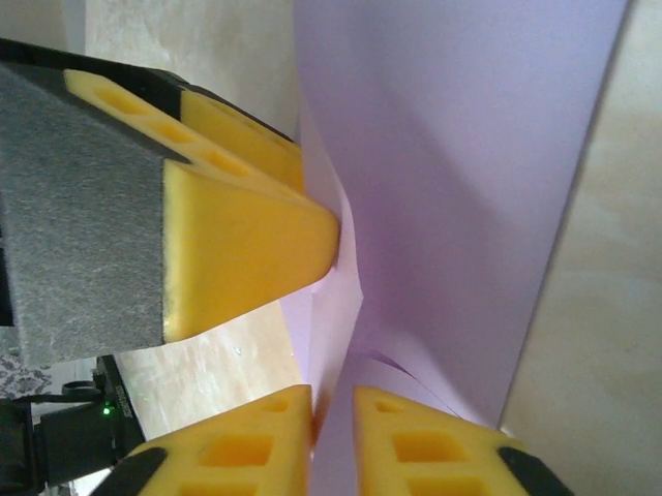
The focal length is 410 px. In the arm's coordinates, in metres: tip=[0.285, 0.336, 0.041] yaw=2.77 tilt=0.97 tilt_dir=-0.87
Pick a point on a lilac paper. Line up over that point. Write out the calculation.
Lilac paper: at (451, 107)
Going straight down, the gripper lands at: (417, 378)
Error right in the image ≈ 0.011 m
Error up in the image ≈ 0.070 m
Image right, in the arm's axes = (cos(yaw), sin(yaw)) = (cos(2.77), sin(2.77)) = (-0.932, 0.363)
Image up, in the arm's axes = (-sin(yaw), cos(yaw)) = (-0.363, -0.932)
Move = error right × image right + error up × image up = 0.011 × (-0.932, 0.363) + 0.070 × (-0.363, -0.932) = (-0.036, -0.061) m
Target = tip + move = (0.285, 0.336) + (-0.036, -0.061) = (0.249, 0.275) m
Distance to move = √((-0.036)² + (-0.061)²) = 0.071 m
Lined up to begin with (within 0.02 m)? 0.071 ≥ 0.02, so no
